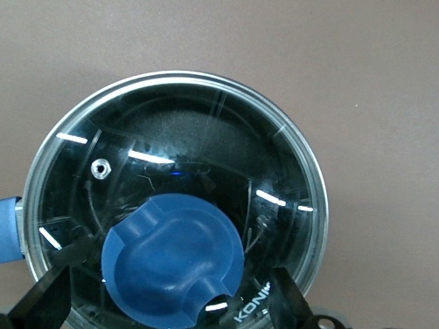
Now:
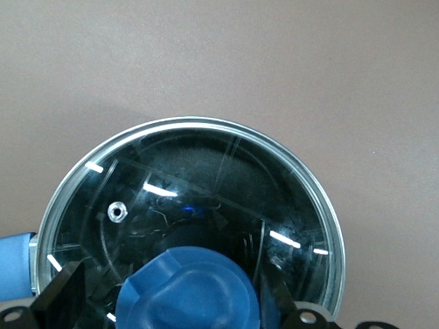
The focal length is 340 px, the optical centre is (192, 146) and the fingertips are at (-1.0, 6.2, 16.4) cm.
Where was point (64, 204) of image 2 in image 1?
[47, 165]
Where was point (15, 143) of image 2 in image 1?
out of view
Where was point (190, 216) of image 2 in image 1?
[177, 180]
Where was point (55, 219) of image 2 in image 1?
[39, 182]
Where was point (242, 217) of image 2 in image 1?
[229, 177]
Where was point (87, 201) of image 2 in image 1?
[73, 167]
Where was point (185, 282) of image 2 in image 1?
[170, 230]
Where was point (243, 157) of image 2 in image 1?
[229, 118]
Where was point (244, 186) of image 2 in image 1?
[230, 146]
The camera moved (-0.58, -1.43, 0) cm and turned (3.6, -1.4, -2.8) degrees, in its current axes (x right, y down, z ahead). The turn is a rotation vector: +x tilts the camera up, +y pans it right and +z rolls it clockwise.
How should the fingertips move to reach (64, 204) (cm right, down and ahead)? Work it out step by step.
Same point in image 1: (47, 165)
Lens distortion: small
With the camera's turn undone = (47, 165) rotated by (-3.6, 1.4, 2.8) degrees = (55, 179)
Disparity in y = 179 - 204 = -25 px
Pixels from centre = 179 - 146 = 33 px
Depth = (focal length · move down - pixels from centre · move ahead) / disparity = (340 · (-1.43) - 33 · 0) / (-25) = (-486.2 - 0) / (-25) = -486.2 / (-25) = 19.4 cm
Right of the camera = (x - centre x) · depth / focal length = (64 - 192) · 19.4 / 340 = -7.3 cm
Down from the camera = (y - centre y) · depth / focal length = (204 - 146) · 19.4 / 340 = 3.3 cm
From the fingertips = (right, down, depth) - fingertips = (-7.3, 3.3, 19.4) - (-1.0, 6.2, 16.4) = (-6.3, -2.9, 3.0) cm
Between the fingers? no
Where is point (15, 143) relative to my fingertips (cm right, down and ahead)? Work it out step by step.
Same point in image 1: out of view, so can't triangulate
Depth ≈ 27.5 cm
Right of the camera ≈ -14.5 cm
Down from the camera ≈ -0.2 cm
From the fingertips = (right, down, depth) - fingertips = (-14.5, -0.2, 27.5) - (-1.0, 6.2, 16.4) = (-13.5, -6.4, 11.1) cm
Between the fingers? no
